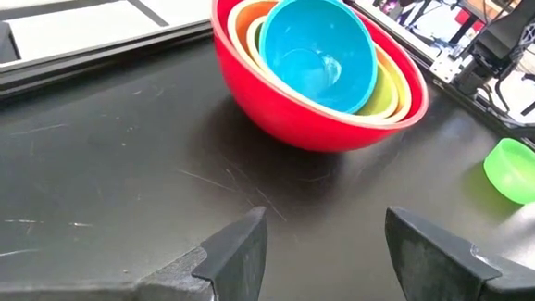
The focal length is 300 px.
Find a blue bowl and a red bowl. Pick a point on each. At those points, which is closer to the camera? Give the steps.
Blue bowl: pixel (317, 52), depth ≈ 40.1 cm
Red bowl: pixel (311, 130), depth ≈ 28.7 cm
Depths: 28.7 < 40.1
Closer to the camera: red bowl
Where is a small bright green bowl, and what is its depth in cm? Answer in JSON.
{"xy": [506, 170], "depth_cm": 49.8}
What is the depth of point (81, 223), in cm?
22.9
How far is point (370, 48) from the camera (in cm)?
36.7
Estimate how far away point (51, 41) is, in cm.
150.3
